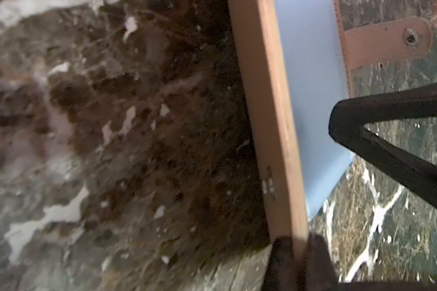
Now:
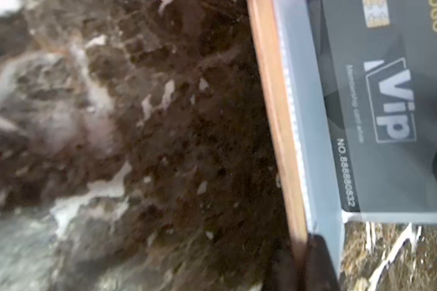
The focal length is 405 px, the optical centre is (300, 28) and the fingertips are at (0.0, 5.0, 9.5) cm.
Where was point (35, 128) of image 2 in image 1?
out of view
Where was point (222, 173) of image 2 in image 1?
[180, 197]
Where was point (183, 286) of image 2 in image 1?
out of view
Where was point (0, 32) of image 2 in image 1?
out of view
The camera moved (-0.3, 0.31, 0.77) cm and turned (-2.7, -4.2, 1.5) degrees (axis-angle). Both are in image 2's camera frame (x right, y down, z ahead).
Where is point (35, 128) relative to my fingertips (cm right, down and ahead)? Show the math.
Same point in image 1: out of view, so can't triangulate
Depth by eye ≈ 8.6 cm
Right of the camera = (x - centre x) · depth / focal length = (35 - 300) · 8.6 / 405 = -5.6 cm
Down from the camera = (y - centre y) · depth / focal length = (128 - 28) · 8.6 / 405 = 2.1 cm
From the fingertips = (right, down, depth) - fingertips = (-5.6, 2.1, 8.6) - (0.0, 5.0, 9.5) = (-5.6, -2.9, -0.9) cm
Would closing now pinch that exact spot? no
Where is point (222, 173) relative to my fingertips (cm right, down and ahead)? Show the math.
Same point in image 1: (180, 197)
Lens distortion: small
With the camera's turn undone = (180, 197) rotated by (2.7, 4.2, -1.5) degrees = (218, 175)
Disparity in x = 218 - 222 = -4 px, too small to triangulate
Depth by eye ≈ 12.5 cm
Right of the camera ≈ -2.4 cm
Down from the camera ≈ 4.2 cm
From the fingertips = (right, down, depth) - fingertips = (-2.4, 4.2, 12.5) - (0.0, 5.0, 9.5) = (-2.4, -0.8, 3.0) cm
Would closing now pinch that exact spot? no
